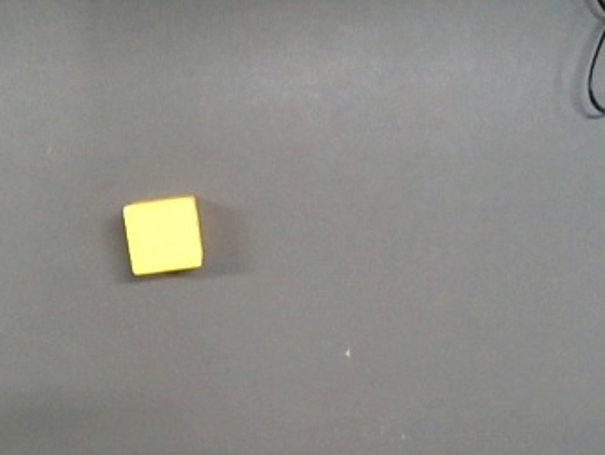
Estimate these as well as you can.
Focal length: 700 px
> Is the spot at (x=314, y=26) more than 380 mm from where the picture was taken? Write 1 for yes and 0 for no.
1
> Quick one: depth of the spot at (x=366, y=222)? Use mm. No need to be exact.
570
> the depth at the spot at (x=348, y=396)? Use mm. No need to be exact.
578
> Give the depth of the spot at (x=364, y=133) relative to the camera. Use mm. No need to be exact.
565
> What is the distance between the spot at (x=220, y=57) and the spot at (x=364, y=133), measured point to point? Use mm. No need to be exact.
126
